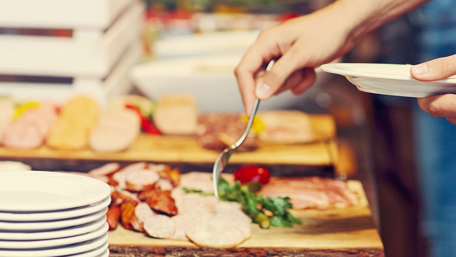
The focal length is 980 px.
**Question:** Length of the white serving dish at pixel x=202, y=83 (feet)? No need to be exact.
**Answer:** 1

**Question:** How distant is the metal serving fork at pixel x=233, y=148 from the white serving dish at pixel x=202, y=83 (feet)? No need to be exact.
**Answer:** 2

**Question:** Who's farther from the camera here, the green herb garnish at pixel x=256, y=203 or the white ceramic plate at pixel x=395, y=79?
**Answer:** green herb garnish

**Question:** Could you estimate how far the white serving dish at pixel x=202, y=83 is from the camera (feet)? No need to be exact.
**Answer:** 6

